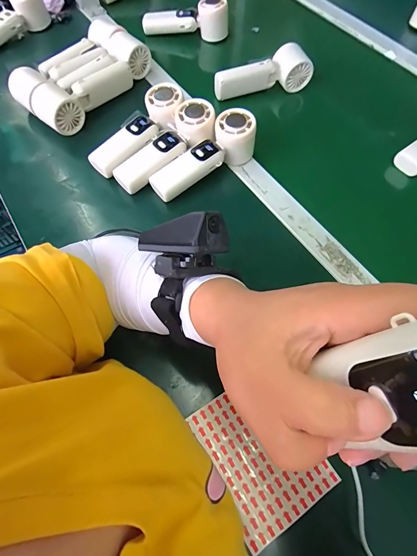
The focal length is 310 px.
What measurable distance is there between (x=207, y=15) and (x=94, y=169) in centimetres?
39.0

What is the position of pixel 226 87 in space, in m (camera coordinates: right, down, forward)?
(0.030, -0.319, 0.513)

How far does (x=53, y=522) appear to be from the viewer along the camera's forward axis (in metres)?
0.15

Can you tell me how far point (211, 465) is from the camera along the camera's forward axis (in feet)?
0.81

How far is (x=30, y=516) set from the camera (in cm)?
14.9

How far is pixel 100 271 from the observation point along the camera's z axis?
272 millimetres

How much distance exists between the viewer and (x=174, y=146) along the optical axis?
42.9 cm

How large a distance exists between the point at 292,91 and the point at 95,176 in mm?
374

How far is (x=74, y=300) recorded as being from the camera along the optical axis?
23.8 cm

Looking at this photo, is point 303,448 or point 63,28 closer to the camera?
point 303,448

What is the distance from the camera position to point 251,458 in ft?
0.95

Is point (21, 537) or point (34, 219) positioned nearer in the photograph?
point (21, 537)

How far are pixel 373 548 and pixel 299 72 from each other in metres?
0.63

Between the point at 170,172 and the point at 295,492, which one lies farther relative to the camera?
the point at 170,172

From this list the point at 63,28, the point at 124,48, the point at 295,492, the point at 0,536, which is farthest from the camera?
the point at 63,28

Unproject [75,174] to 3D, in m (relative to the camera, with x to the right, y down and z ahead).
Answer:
(-0.195, -0.152, 0.452)

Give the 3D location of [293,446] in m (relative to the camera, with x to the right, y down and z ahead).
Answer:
(0.032, 0.063, 0.116)

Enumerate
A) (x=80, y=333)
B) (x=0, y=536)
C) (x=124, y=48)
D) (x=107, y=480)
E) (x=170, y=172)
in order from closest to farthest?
(x=0, y=536), (x=107, y=480), (x=80, y=333), (x=170, y=172), (x=124, y=48)

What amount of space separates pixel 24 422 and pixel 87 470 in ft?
0.15

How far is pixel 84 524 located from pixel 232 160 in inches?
16.91

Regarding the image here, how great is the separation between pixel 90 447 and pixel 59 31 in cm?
79.8

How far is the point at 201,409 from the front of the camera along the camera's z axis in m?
0.31

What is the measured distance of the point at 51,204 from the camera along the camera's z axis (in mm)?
431
